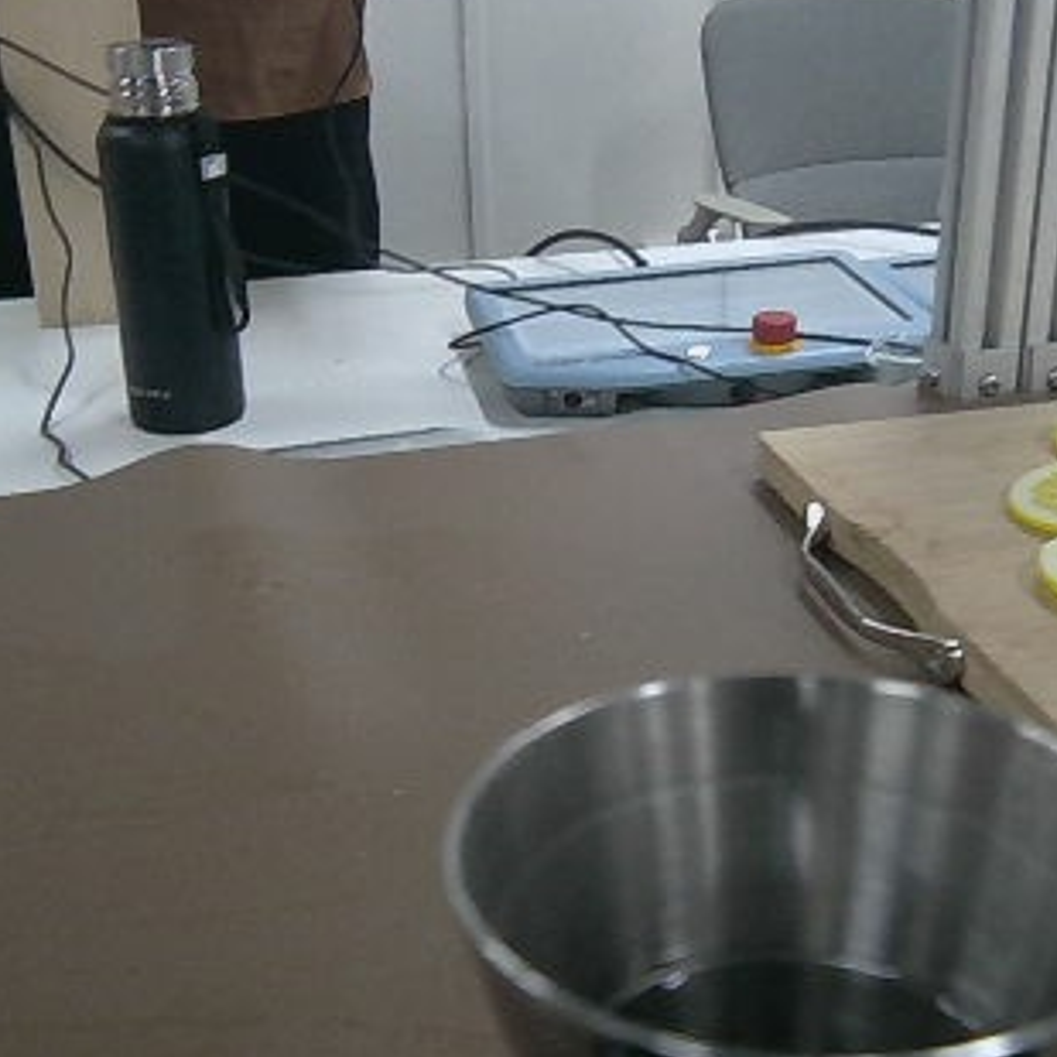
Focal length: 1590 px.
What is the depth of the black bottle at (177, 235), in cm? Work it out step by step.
Physical size ~ 6.9 cm
Edges: (112, 243), (231, 229)
Size in pixels = sqrt((231 - 112)**2 + (243 - 229)**2) = 120 px
Depth = focal length * physical size / size in pixels = 1590 * 6.9 / 120 = 91.4 cm
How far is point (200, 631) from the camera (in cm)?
50.9
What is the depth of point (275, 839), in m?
0.405
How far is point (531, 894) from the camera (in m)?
0.198
